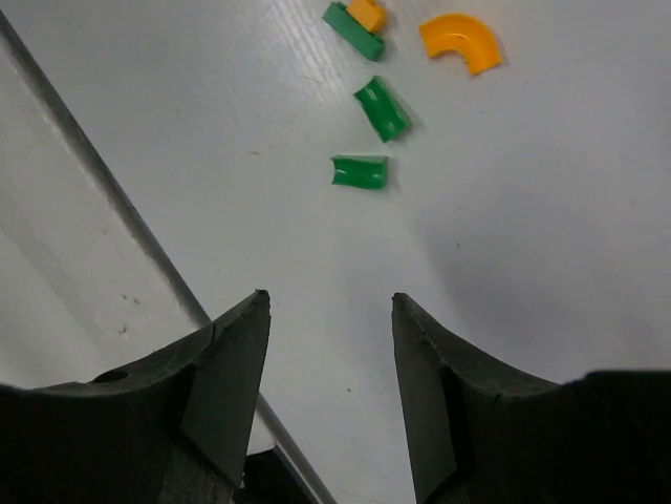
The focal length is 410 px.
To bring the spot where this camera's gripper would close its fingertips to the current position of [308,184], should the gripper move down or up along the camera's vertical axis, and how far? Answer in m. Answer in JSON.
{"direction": "up", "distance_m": 0.059}

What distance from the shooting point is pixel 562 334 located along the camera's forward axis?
0.800 feet

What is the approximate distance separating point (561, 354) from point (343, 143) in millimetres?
182

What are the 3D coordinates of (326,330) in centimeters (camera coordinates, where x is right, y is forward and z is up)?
(-1.2, 29.2, -5.7)

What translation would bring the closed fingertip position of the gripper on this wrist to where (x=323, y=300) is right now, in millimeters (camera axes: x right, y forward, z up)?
(-9, 134, -16)

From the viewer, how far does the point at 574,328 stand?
0.24 metres

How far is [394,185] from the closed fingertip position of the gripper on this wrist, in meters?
0.11

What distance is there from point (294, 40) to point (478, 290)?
0.18 meters

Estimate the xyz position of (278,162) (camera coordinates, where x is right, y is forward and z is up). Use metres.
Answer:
(-0.041, 0.255, 0.054)

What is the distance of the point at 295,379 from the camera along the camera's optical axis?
1.042ft

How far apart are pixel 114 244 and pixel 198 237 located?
0.243ft

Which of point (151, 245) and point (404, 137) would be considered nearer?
point (404, 137)

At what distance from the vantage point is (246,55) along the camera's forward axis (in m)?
0.24

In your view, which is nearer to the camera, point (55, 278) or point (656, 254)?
point (656, 254)

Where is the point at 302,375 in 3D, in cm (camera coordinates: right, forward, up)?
(-3.2, 31.4, -9.5)

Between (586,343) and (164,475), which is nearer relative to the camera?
(164,475)

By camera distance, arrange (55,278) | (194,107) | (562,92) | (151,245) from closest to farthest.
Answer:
(562,92) < (194,107) < (151,245) < (55,278)

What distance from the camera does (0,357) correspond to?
43.3 cm

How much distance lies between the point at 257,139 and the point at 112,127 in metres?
0.11

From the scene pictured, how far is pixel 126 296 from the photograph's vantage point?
0.33 m

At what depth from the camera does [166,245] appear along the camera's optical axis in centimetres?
30.5

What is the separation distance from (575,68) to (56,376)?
51.4cm

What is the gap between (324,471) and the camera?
34.7cm

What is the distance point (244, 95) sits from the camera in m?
0.25

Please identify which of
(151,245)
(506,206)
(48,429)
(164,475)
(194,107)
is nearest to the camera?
(48,429)

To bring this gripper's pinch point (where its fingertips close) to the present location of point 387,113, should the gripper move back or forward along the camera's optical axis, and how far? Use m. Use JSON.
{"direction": "forward", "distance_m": 0.067}

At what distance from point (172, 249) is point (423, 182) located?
0.19 meters
